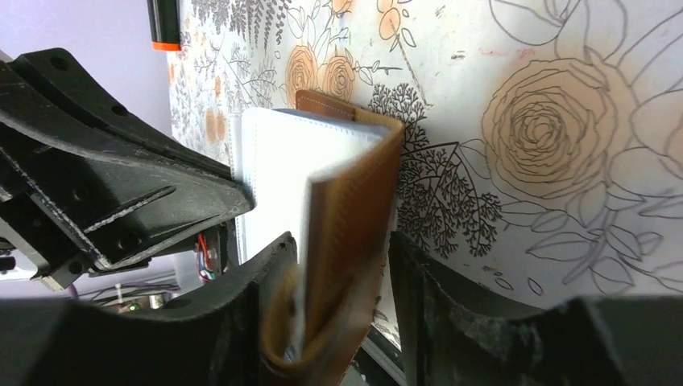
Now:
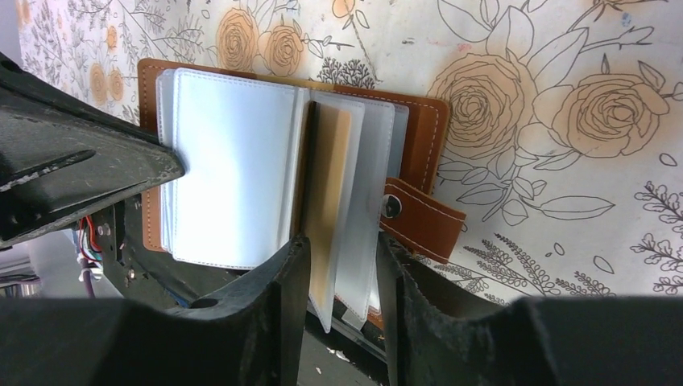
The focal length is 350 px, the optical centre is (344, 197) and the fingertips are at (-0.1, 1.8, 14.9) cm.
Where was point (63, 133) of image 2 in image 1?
[149, 171]
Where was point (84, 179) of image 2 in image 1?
[170, 212]
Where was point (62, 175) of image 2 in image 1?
[153, 208]
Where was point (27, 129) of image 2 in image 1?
[123, 168]
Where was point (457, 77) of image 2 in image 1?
[519, 93]
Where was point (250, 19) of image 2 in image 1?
[310, 54]
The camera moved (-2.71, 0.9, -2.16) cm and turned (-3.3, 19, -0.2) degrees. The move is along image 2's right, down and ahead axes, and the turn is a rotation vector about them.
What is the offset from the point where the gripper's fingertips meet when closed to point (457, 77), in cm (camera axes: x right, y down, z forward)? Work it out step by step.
Same point in image 1: (519, 93)
Lens distortion: small
Corrected for the turn = (519, 93) rotated by (3.3, -19, 0.2) degrees = (393, 82)
Shift in x = 393 - 457 = -64 px
Pixels from centre = 393 - 344 = 49 px
Depth = (focal length × move right - pixels from centre × move ahead) / shift = (350 × (-2.71) - 49 × (-2.16)) / (-64) = (-948.5 - (-105.84)) / (-64) = -842.66 / (-64) = 13.2 cm
Right of the camera = (x - centre x) × depth / focal length = (457 - 344) × 13.2 / 350 = 4.3 cm
Down from the camera = (y - centre y) × depth / focal length = (77 - 197) × 13.2 / 350 = -4.5 cm
Offset = (right, down, depth) - fingertips = (4.3, -4.5, 13.2) - (-0.1, 1.8, 14.9) = (4.4, -6.3, -1.7) cm
Between the fingers? no
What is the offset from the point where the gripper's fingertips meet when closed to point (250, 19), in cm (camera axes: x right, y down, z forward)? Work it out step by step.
Same point in image 1: (310, 54)
Lens distortion: small
Corrected for the turn = (310, 54) rotated by (3.3, -19, 0.2) degrees = (182, 14)
Shift in x = 182 - 250 = -68 px
Pixels from centre = 182 - 344 = -162 px
Depth = (focal length × move right - pixels from centre × move ahead) / shift = (350 × (-2.71) - (-162) × (-2.16)) / (-68) = (-948.5 - 349.92) / (-68) = -1298.42 / (-68) = 19.1 cm
Right of the camera = (x - centre x) × depth / focal length = (250 - 344) × 19.1 / 350 = -5.1 cm
Down from the camera = (y - centre y) × depth / focal length = (19 - 197) × 19.1 / 350 = -9.7 cm
Offset = (right, down, depth) - fingertips = (-5.1, -9.7, 19.1) - (-0.1, 1.8, 14.9) = (-5.0, -11.5, 4.2) cm
Between the fingers? no
